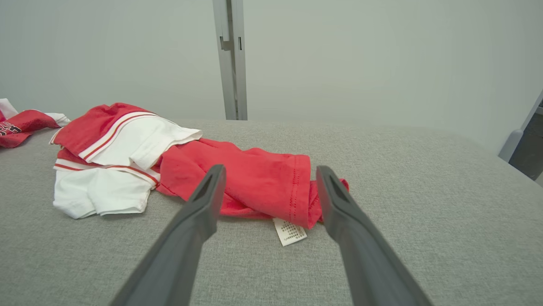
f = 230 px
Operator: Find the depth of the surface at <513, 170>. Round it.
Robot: Its depth is about 35 centimetres.
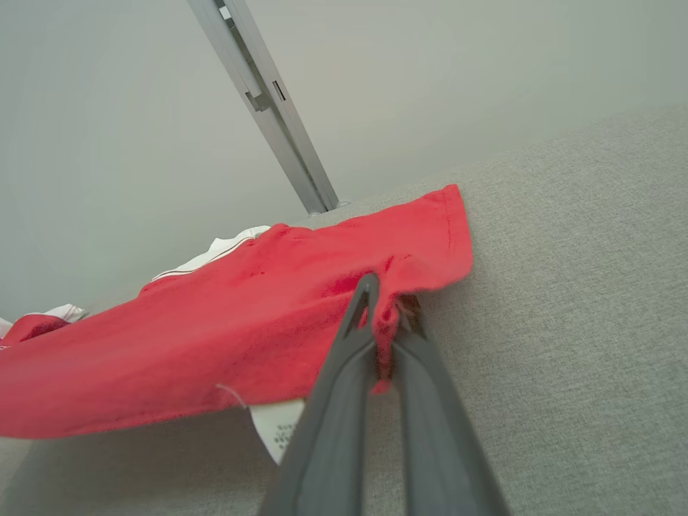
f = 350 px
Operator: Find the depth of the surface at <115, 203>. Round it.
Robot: Its depth is about 78 centimetres.
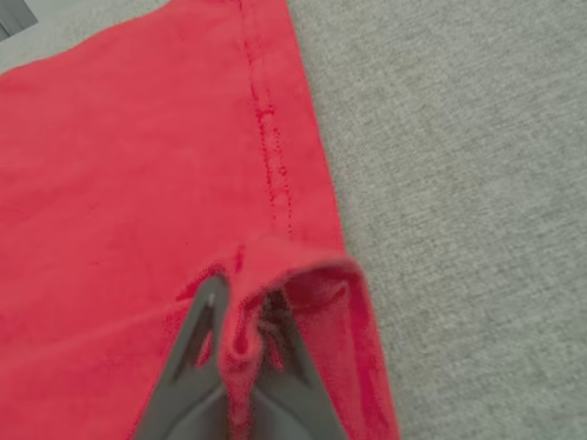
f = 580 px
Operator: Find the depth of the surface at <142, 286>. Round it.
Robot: Its depth is about 15 centimetres.
